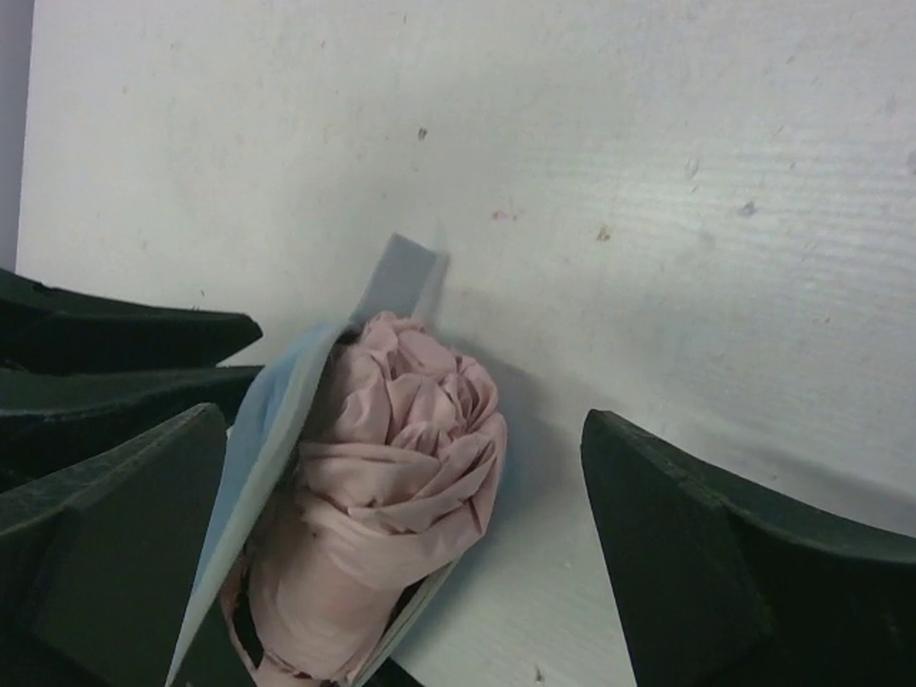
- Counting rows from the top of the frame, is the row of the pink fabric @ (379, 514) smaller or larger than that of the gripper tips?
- Larger.
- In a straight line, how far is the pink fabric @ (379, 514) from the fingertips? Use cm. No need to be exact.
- 5cm.
